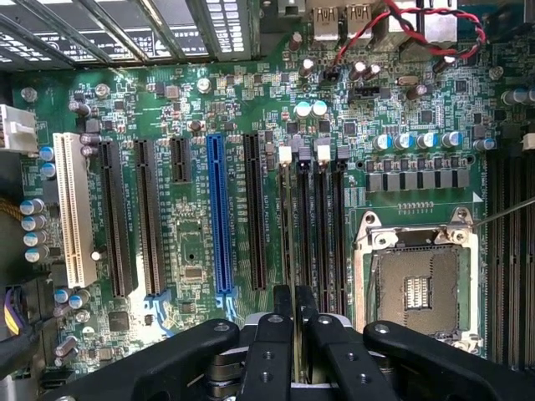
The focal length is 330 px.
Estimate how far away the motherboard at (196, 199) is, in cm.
19.3
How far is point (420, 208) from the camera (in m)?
0.197
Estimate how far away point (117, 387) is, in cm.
7.3
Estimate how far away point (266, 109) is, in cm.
19.2
